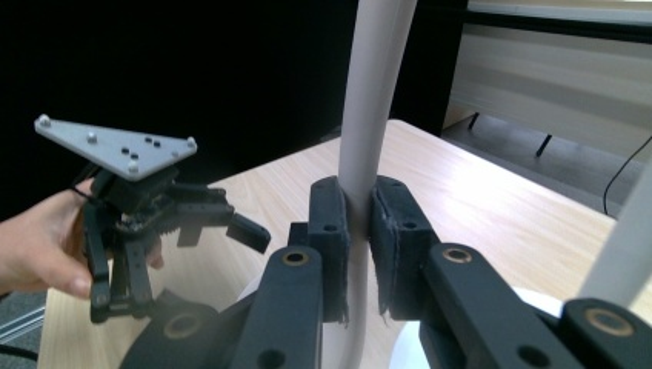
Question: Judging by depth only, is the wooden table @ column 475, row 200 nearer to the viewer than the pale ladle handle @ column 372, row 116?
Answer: nope

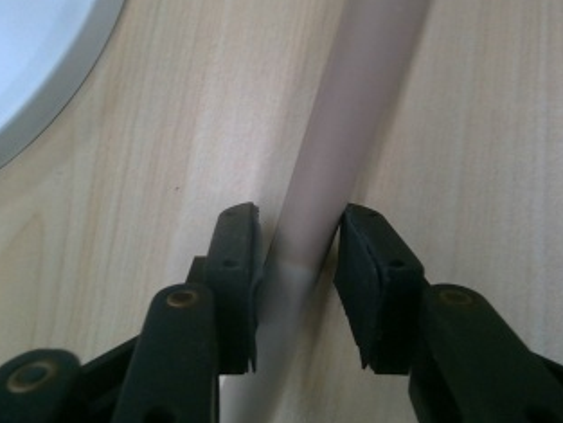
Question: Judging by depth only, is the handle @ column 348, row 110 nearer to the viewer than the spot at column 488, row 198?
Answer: yep

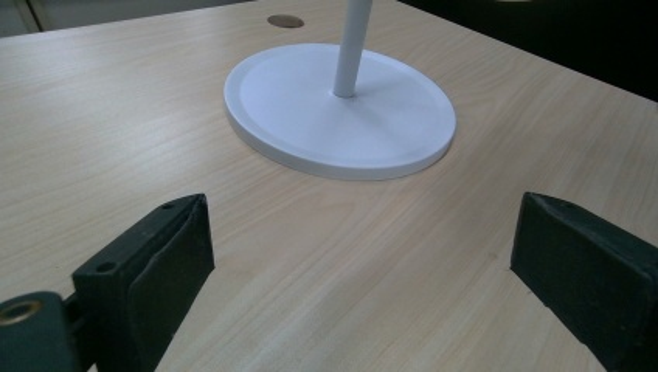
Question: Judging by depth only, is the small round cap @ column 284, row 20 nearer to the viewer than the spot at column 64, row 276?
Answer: nope

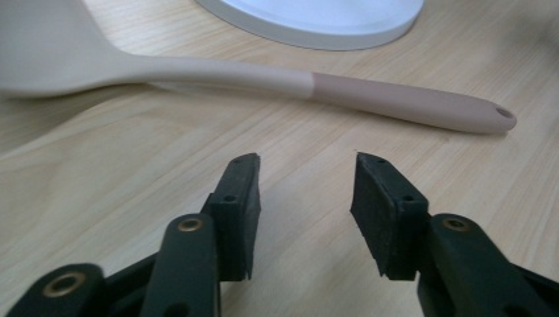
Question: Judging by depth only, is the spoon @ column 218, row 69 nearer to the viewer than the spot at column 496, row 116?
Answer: yep

